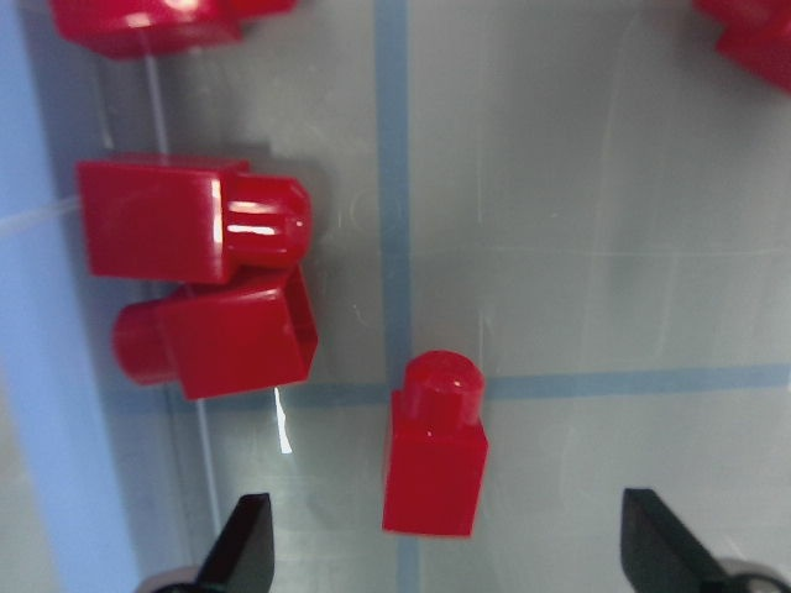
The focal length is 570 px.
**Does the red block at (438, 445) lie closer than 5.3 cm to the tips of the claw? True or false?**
true

